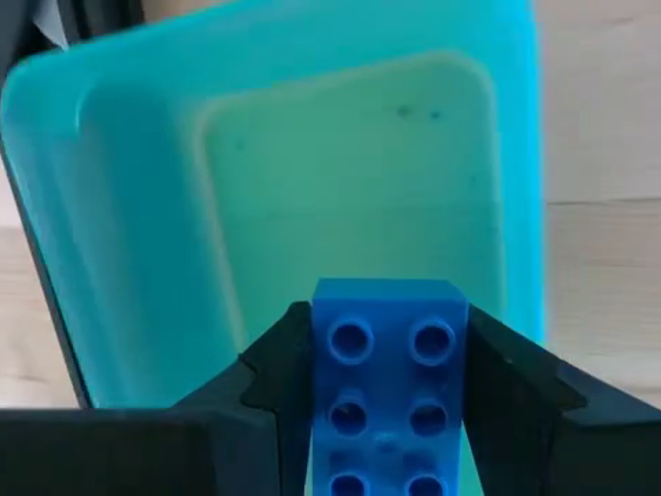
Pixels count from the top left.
Query: Going by depth from the camera, is the green tray at (146, 207) the nearer one relative to the blue block at (389, 379)?
[A] Yes
[B] No
Result: [B] No
Query: Pick the nearer of the point at (51, 301) and the point at (634, 262).
[A] the point at (634, 262)
[B] the point at (51, 301)
Result: [A] the point at (634, 262)
Query: Looking at this photo, what's the depth of the point at (568, 58)?
[A] 4.6 cm
[B] 2.8 cm
[C] 12.3 cm
[D] 7.5 cm
Result: [C] 12.3 cm
Query: Roughly how far is the blue block at (389, 379) from the green tray at (146, 207) in the actual scene?
[A] 12.3 cm
[B] 6.1 cm
[C] 24.7 cm
[D] 49.6 cm
Result: [A] 12.3 cm
Query: How far off is the point at (504, 365) from whoever took this picture?
[A] 7.3 cm
[B] 11.6 cm
[C] 4.6 cm
Result: [A] 7.3 cm
Query: Depth of the point at (59, 59) from the viewer?
[A] 13.6 cm
[B] 21.9 cm
[C] 8.4 cm
Result: [A] 13.6 cm
